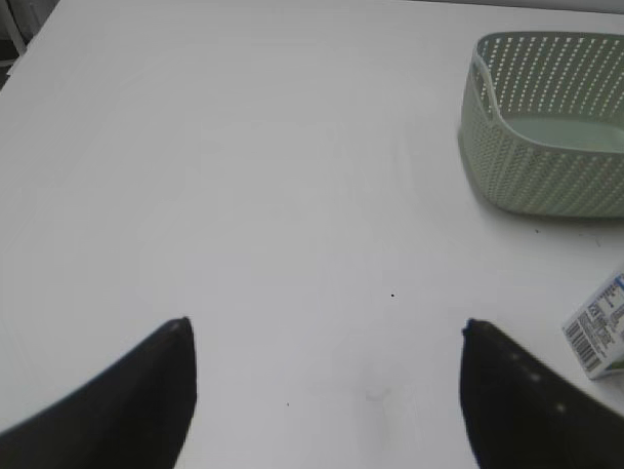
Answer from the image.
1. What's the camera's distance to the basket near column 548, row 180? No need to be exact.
About 0.37 meters.
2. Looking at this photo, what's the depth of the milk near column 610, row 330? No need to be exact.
About 0.30 meters.
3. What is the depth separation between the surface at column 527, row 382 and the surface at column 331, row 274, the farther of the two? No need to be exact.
About 0.27 meters.
